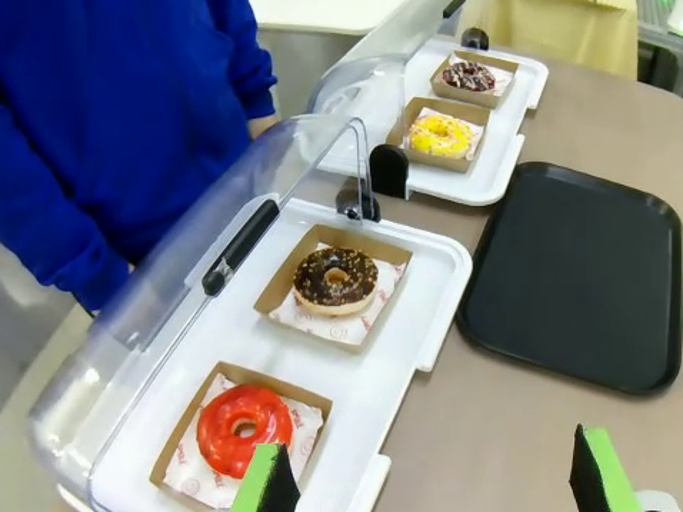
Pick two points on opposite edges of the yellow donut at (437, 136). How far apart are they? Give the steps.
Physical size ~ 8.9 cm
Opposite edges: (409, 132), (468, 139)
Apparent size = sqrt((468 - 409)**2 + (139 - 132)**2) = 59 px
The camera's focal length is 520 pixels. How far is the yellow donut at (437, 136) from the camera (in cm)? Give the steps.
Distance = focal length * physical size / apparent size = 520 * 8.9 / 59 = 78.4 cm
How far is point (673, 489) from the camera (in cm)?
43.8
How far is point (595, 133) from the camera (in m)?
0.808
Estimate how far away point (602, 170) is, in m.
0.743
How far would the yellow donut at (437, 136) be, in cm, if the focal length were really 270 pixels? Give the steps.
Distance = focal length * physical size / apparent size = 270 * 8.9 / 59 = 40.7 cm
